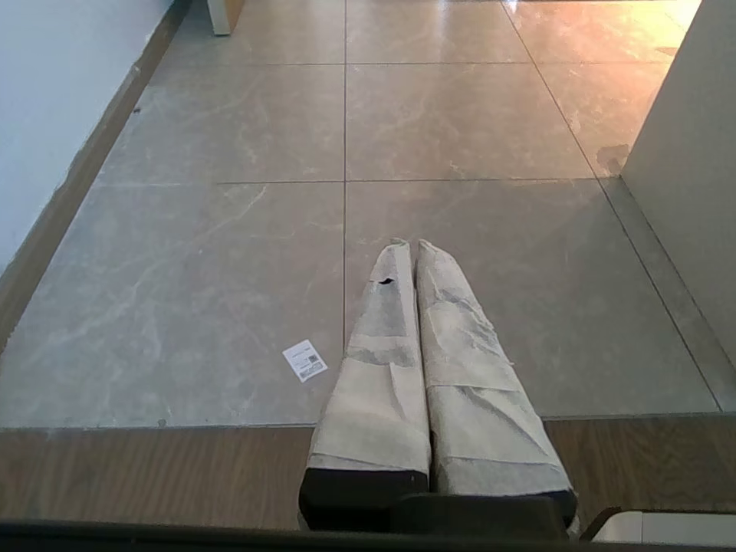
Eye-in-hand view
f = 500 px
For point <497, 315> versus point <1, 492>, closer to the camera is point <1, 492>.
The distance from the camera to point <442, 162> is 127.6 cm.
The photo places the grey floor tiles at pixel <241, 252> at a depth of 104.9 cm.
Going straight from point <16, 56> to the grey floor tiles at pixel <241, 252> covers 56.5 cm.
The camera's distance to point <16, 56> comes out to 95.5 cm.
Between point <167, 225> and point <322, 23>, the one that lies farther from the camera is point <322, 23>.
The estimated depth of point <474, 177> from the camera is 123.7 cm.
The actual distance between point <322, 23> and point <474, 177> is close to 103.6 cm.
